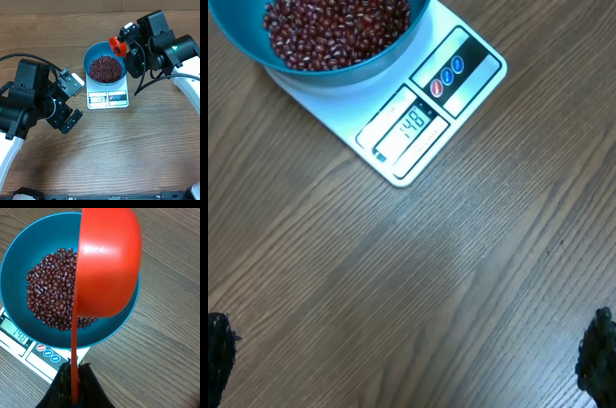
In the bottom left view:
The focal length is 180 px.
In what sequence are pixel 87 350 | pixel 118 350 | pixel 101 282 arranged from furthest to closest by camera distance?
pixel 118 350 → pixel 87 350 → pixel 101 282

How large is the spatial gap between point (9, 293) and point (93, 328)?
0.120 meters

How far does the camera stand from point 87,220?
3.60 inches

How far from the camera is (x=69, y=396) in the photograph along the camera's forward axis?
62 mm

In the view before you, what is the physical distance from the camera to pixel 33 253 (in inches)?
9.73

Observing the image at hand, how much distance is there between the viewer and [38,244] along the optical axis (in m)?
0.243

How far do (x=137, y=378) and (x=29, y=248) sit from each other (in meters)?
0.260

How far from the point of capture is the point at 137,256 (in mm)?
99

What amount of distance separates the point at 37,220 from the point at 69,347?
156 millimetres

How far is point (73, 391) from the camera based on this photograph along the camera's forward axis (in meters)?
0.065

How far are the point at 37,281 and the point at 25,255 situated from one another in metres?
0.037

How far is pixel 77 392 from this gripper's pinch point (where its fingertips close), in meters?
0.029

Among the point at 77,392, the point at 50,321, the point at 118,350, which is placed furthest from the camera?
the point at 118,350

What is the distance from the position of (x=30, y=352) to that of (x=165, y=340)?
0.727ft

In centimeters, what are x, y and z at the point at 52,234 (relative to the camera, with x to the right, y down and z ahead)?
(-6.5, -10.1, 24.0)

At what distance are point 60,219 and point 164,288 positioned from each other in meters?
0.207

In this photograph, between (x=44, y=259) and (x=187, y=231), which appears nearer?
(x=44, y=259)

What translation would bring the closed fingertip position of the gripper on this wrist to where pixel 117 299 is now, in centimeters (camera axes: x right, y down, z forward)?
(2.0, -3.9, 0.8)

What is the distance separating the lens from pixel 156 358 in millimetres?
310

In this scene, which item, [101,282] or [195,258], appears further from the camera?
[195,258]

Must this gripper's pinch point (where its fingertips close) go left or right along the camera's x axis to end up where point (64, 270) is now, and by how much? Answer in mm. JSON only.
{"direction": "left", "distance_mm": 40}

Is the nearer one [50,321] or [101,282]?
[101,282]

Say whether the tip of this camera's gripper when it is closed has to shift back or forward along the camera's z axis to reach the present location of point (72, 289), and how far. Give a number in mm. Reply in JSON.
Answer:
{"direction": "forward", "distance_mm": 159}

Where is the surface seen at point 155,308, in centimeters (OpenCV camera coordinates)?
(9.3, 0.1, 32.0)

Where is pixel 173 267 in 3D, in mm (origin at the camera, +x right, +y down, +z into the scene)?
(127, -71, 332)

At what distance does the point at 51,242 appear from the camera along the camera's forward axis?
0.826 feet

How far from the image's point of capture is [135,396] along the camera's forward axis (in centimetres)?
29.9
